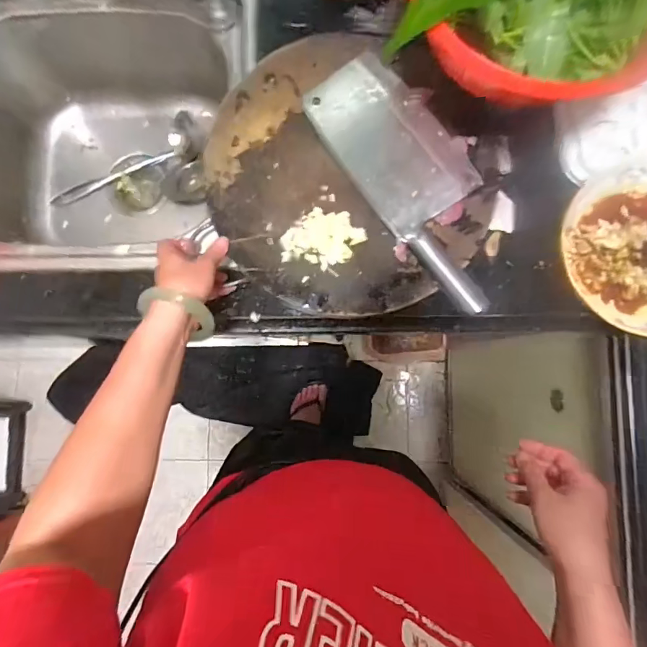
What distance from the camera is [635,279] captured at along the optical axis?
51.5 cm

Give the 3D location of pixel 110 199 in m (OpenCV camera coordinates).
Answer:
(-0.373, -0.217, 0.731)

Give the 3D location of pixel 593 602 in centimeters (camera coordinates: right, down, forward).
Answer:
(22.1, 22.9, 36.0)

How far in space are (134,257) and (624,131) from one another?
612mm

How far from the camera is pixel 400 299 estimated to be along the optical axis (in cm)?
48.8

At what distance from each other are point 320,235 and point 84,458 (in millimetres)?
316

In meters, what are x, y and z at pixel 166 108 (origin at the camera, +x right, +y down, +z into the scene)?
(-0.287, -0.391, 0.768)

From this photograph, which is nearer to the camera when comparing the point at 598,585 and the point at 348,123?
the point at 598,585

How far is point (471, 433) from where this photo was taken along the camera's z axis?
115.6 cm

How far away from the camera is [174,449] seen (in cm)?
124.3

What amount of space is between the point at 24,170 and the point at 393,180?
0.600 m

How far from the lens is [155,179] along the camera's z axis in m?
0.734

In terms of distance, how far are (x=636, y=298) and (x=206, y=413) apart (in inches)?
44.58

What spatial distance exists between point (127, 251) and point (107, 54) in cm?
40.3

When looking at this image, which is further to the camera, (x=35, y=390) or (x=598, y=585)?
(x=35, y=390)

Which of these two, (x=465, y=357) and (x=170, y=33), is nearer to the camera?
(x=170, y=33)

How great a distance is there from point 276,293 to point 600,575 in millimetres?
392

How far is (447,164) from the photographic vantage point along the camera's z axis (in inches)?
18.63

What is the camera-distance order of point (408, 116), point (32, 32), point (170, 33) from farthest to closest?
point (170, 33), point (32, 32), point (408, 116)

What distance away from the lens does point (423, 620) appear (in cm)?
23.2

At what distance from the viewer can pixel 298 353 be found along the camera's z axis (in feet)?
4.248

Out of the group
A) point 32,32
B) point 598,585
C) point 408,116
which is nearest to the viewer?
point 598,585

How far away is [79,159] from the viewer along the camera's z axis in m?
0.746
